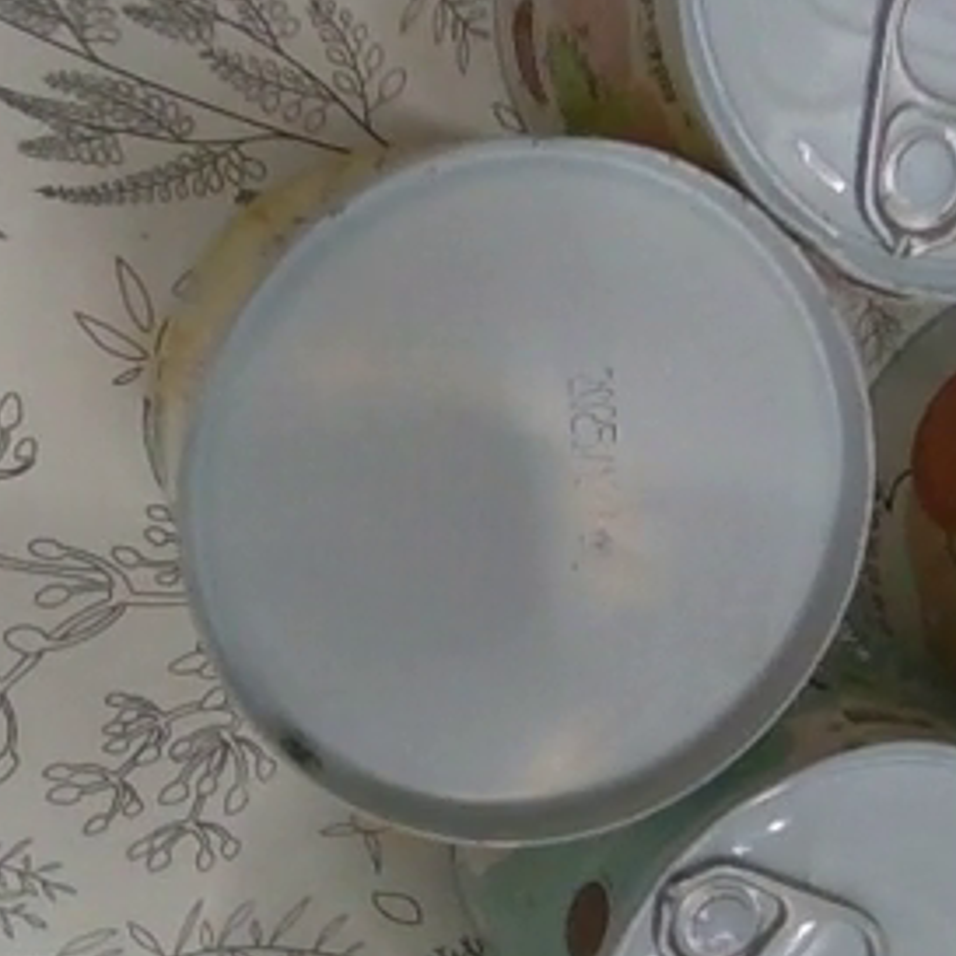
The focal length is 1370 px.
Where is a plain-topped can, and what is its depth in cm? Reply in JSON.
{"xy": [520, 495], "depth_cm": 14.0}
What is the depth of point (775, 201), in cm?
14.3
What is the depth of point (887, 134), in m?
0.144
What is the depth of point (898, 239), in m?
0.147
